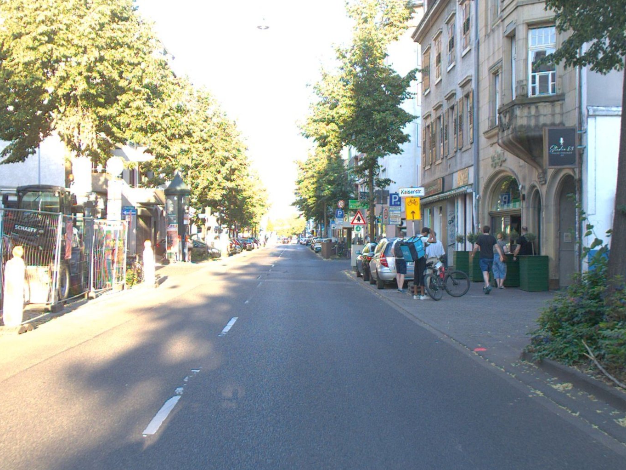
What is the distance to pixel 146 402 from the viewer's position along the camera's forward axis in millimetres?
7055

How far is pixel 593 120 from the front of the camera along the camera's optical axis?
18591mm

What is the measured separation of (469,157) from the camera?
99.7 feet

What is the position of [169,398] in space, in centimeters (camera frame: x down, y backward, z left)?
(149, -707, 137)

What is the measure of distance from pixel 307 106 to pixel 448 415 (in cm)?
2791

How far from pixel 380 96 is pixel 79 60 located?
1507 cm

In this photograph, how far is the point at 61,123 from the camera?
2289 centimetres

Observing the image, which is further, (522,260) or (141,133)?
(141,133)

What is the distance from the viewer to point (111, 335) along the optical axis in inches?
475

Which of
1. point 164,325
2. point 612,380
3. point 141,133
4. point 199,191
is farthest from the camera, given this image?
point 199,191

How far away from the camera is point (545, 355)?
8.83 metres

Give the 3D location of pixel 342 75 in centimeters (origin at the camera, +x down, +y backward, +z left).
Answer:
(-680, -3310, -131)

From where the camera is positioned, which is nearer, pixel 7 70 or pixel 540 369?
pixel 540 369

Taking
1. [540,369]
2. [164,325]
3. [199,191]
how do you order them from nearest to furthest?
[540,369] < [164,325] < [199,191]

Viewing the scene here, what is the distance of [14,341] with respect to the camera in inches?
447

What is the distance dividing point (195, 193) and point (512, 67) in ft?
109

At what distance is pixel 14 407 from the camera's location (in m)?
6.77

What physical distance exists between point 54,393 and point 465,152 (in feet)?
84.5

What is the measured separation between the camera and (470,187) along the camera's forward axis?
2955 cm

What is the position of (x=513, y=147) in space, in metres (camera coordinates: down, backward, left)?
(-2.44, -21.87, -5.88)

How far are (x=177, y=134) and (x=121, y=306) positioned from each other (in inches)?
346

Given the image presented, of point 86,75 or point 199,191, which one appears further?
point 199,191

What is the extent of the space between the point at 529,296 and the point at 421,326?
21.3ft
